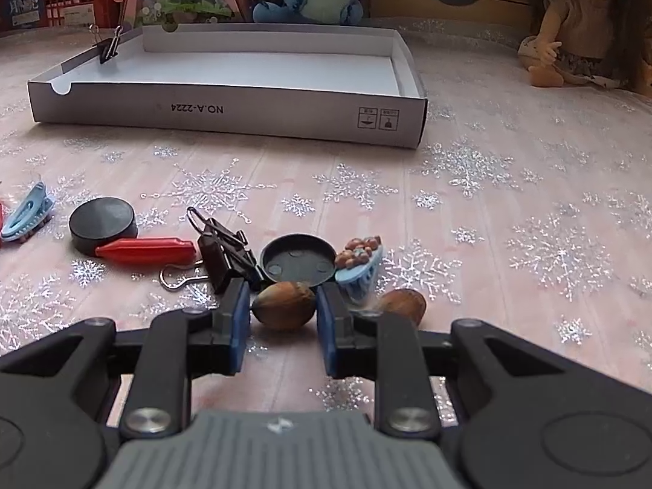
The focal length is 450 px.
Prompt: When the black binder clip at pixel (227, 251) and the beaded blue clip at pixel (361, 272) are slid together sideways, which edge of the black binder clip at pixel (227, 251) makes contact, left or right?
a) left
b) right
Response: b) right

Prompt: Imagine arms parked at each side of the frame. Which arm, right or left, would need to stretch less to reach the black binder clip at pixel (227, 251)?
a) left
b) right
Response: a) left

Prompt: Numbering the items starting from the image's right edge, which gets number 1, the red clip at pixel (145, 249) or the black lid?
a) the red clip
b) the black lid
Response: b) the black lid

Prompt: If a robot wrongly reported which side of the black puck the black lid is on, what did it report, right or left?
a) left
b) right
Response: a) left

